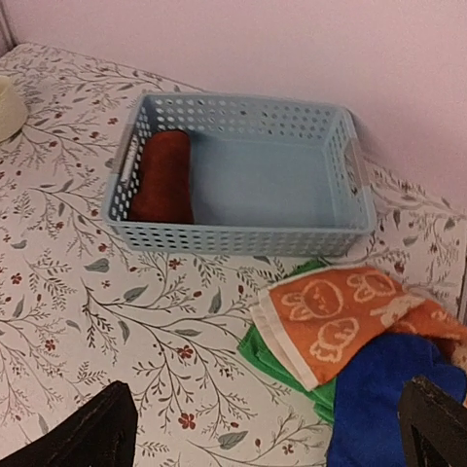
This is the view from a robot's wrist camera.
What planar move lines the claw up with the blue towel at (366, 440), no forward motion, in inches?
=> Right by 3.9 inches, down by 8.2 inches
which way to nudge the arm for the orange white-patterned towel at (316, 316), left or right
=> Right
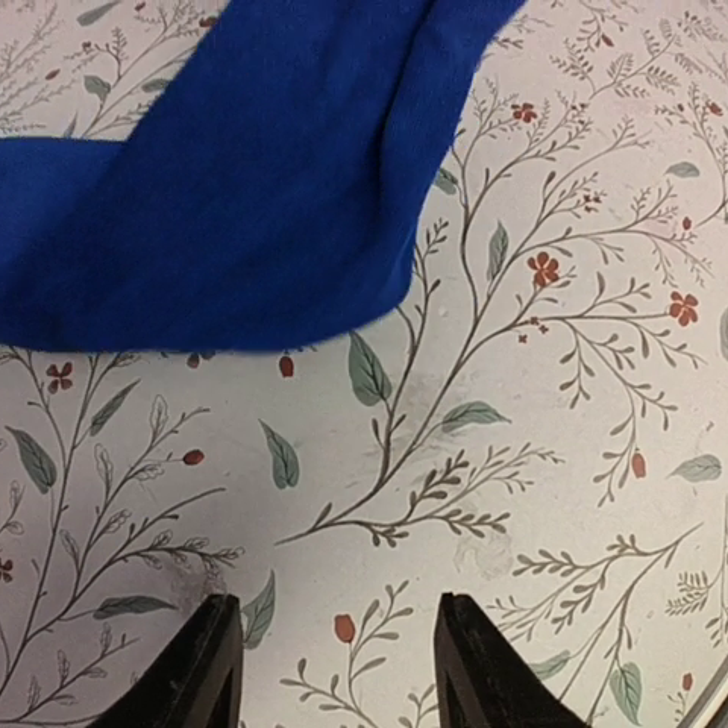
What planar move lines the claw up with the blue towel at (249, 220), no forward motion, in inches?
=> Left by 1.5 inches, up by 1.9 inches
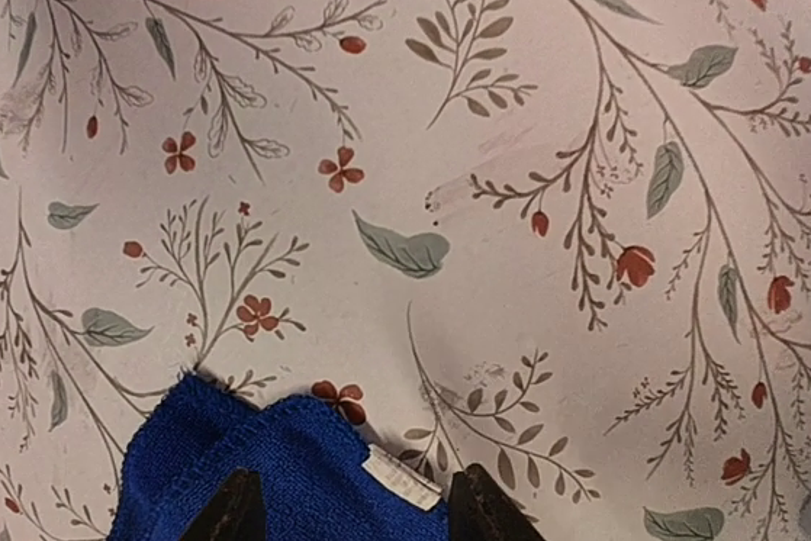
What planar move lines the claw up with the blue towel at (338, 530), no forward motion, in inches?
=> Left by 0.2 inches, down by 1.7 inches
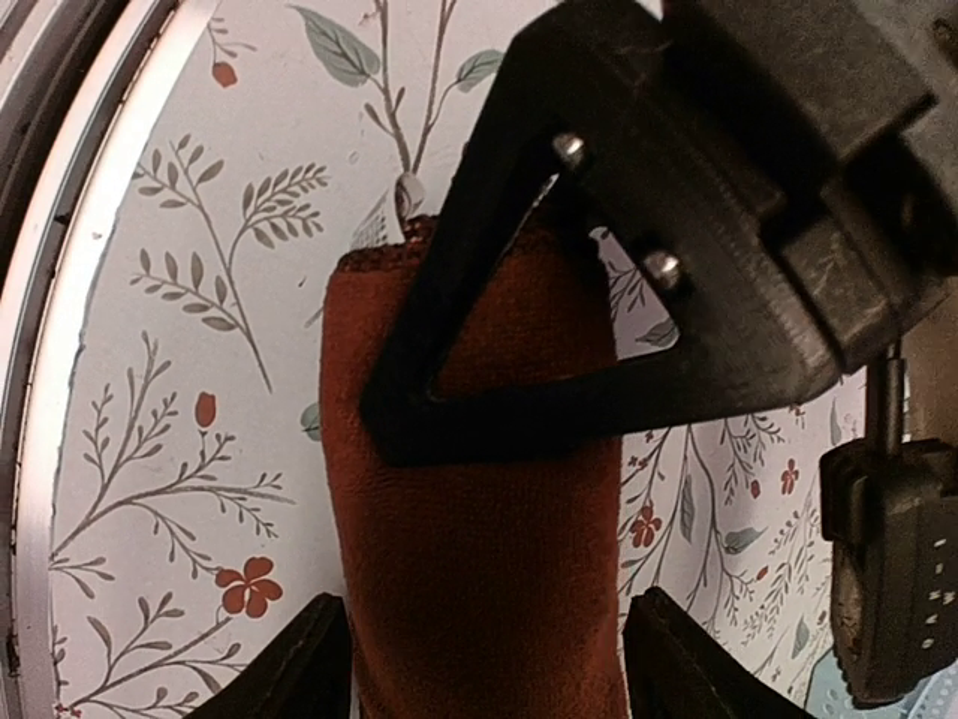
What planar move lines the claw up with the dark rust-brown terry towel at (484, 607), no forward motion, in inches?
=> Left by 0.0 inches, up by 0.3 inches
